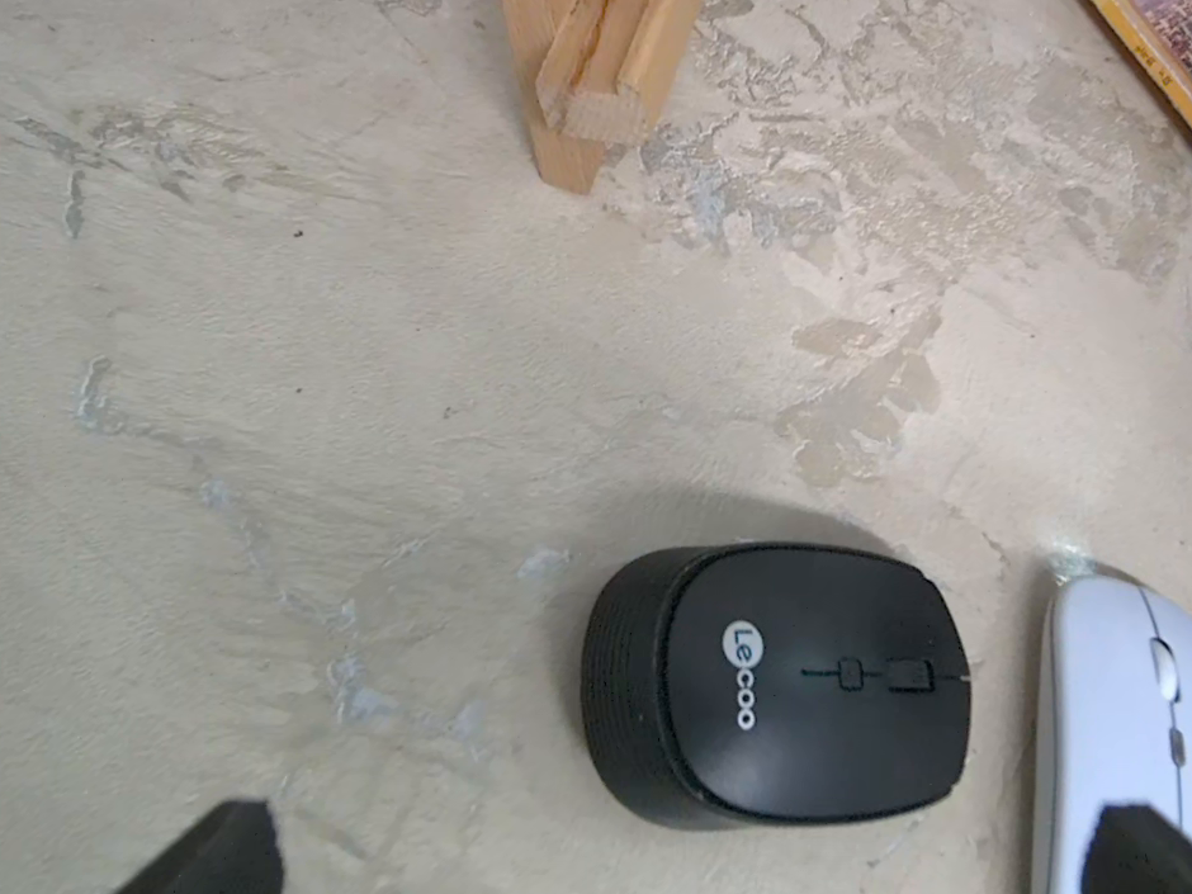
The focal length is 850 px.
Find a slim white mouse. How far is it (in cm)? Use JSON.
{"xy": [1141, 734], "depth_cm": 20.8}
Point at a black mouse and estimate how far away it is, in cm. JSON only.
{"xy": [770, 665], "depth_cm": 18.3}
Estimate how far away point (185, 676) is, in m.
0.177
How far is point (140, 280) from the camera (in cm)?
20.4
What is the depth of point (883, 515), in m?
0.236
